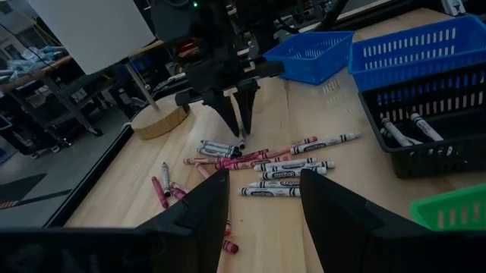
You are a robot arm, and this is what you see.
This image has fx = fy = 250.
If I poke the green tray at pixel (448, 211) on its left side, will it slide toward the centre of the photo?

No.

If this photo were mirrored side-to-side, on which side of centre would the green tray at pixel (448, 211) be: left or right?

Left.

